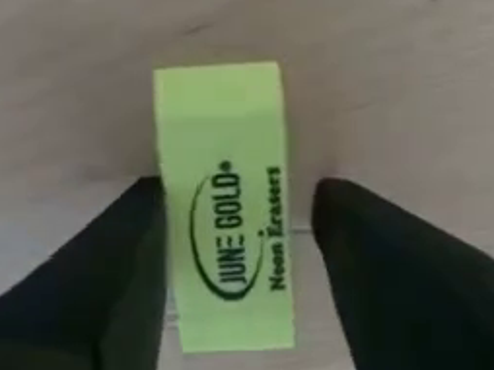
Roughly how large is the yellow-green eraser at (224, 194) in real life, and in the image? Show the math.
Physical size ≈ 4.4 cm
Edges: (217, 65), (234, 349)
Apparent size = √((234 − 217)² + (349 − 65)²) = 285 px
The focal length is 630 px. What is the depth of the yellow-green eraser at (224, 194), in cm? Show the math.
Depth = focal length × physical size / apparent size = 630 × 4.4 / 285 = 9.7 cm
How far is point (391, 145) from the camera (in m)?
0.09
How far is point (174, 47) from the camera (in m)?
0.09
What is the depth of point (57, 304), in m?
0.07
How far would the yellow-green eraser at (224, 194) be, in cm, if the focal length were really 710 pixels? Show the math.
Depth = focal length × physical size / apparent size = 710 × 4.4 / 285 = 11.0 cm
